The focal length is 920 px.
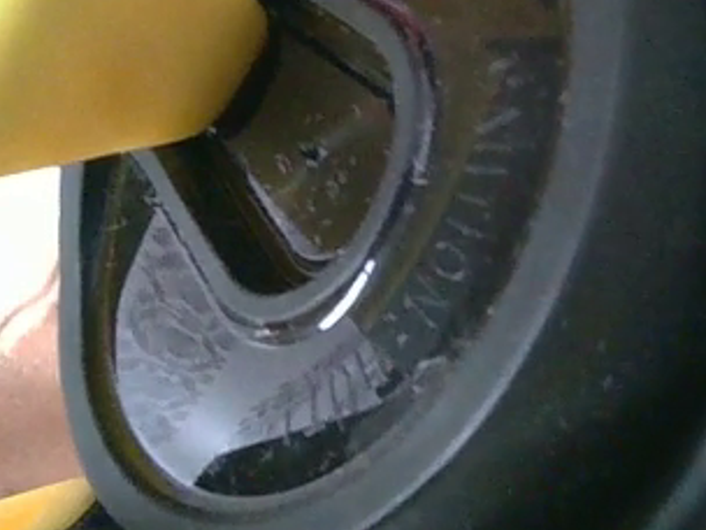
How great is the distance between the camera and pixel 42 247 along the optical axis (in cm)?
38.9

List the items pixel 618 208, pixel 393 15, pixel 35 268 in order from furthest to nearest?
pixel 35 268 → pixel 393 15 → pixel 618 208

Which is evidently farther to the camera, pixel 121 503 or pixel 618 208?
pixel 121 503

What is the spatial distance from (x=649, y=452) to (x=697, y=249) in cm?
1.4

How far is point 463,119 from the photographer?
6.9cm

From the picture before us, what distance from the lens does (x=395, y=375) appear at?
0.069m

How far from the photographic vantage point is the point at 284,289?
0.083m

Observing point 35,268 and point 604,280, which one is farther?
point 35,268

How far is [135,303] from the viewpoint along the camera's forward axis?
93 mm

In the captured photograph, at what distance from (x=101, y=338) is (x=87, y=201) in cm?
1.6

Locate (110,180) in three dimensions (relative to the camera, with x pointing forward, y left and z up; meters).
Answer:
(0.100, 0.025, 0.009)

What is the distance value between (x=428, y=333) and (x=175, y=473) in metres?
0.027

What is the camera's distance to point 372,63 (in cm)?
8.0

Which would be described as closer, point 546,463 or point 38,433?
point 546,463

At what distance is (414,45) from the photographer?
75mm

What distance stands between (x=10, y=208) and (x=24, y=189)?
0.038 feet

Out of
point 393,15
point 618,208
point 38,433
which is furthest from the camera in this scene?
point 38,433

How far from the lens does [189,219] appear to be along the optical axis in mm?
90

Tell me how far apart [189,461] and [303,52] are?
0.128 feet

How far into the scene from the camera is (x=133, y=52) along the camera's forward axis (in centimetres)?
8.3

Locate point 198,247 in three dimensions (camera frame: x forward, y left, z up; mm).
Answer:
(88, 14, 2)

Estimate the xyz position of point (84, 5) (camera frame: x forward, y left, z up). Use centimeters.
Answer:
(7.6, 2.2, 2.1)
